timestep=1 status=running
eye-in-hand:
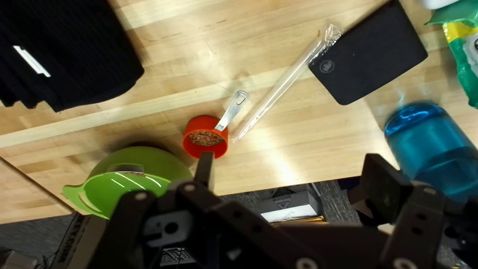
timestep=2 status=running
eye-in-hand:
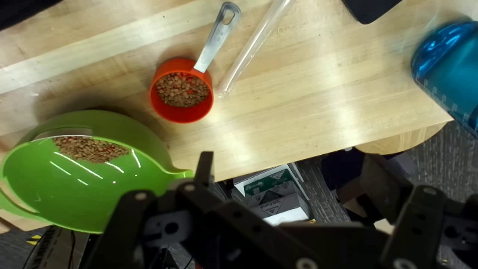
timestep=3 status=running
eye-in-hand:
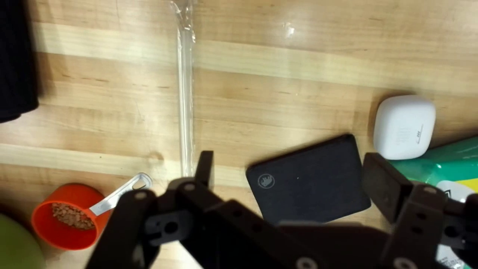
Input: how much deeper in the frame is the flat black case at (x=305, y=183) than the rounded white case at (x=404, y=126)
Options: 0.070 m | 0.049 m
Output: 0.049 m
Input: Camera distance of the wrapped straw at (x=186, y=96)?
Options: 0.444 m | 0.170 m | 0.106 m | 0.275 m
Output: 0.275 m
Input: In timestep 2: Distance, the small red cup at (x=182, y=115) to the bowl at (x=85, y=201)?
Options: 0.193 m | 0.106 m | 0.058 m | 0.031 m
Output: 0.193 m
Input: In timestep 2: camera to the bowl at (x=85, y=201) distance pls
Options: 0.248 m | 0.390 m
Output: 0.390 m
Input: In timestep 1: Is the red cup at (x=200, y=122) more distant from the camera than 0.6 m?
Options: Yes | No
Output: No
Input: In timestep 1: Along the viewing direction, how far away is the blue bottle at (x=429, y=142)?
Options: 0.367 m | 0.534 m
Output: 0.367 m
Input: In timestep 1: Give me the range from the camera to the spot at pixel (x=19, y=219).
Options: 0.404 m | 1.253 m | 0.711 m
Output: 0.711 m
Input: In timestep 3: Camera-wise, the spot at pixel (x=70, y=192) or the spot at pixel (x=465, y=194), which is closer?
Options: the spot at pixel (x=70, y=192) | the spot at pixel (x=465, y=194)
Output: the spot at pixel (x=465, y=194)
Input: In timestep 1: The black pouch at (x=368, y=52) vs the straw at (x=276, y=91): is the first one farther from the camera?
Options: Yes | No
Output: No
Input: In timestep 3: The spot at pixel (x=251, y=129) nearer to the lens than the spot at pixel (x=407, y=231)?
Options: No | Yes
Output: No
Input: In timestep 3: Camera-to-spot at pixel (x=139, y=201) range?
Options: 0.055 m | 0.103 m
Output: 0.103 m
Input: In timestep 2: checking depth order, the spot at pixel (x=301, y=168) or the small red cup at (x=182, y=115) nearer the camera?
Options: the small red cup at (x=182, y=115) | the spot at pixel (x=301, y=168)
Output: the small red cup at (x=182, y=115)
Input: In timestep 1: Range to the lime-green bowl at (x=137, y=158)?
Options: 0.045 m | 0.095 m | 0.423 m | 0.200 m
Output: 0.423 m
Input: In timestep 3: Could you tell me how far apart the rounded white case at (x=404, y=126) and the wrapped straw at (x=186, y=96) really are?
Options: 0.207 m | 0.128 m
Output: 0.207 m
